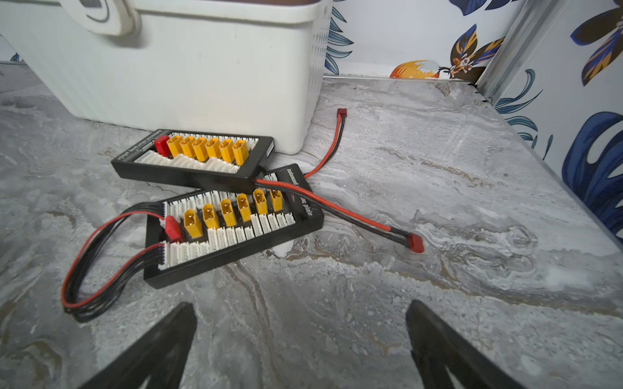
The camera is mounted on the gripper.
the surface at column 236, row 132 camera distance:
23.5 centimeters
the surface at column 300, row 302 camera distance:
15.7 centimeters
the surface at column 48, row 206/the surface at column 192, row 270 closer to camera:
the surface at column 192, row 270
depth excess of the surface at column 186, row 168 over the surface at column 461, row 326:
4.3 centimeters
